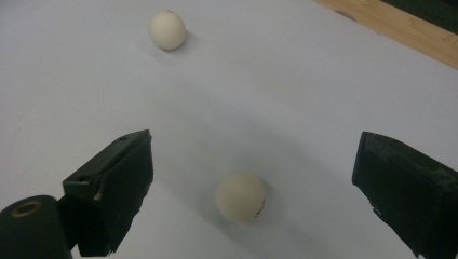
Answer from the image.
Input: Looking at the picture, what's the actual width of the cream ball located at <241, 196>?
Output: 3.9 centimetres
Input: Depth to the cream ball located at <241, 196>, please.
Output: 17.3 centimetres
